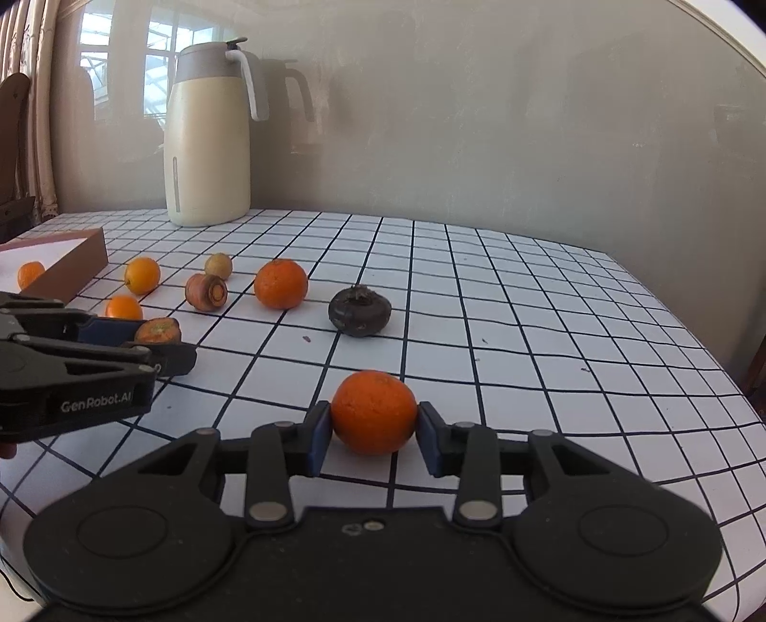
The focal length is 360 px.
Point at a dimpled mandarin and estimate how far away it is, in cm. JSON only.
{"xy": [374, 410], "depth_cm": 13.1}
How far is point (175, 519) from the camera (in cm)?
4.9
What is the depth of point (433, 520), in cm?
5.5
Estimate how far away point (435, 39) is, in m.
0.406
